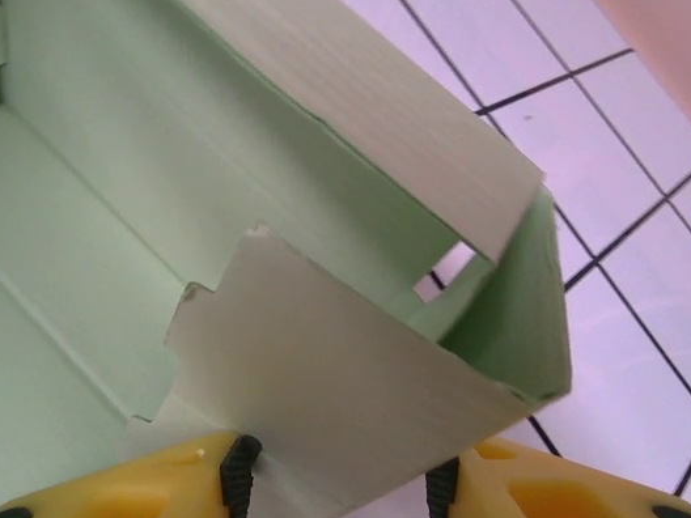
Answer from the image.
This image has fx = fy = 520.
[request] what is distance of the surface at (690, 297) to the camera
[reply] 0.299m.
[request] Estimate the camera's range to the surface at (185, 317).
[reply] 0.079m.
[request] Which is closer to the camera if you compare the surface at (26, 416) and the surface at (291, 475)?
[reply] The surface at (291, 475).
[request] What's the range from the camera to the surface at (100, 203)?
[reply] 0.168m.
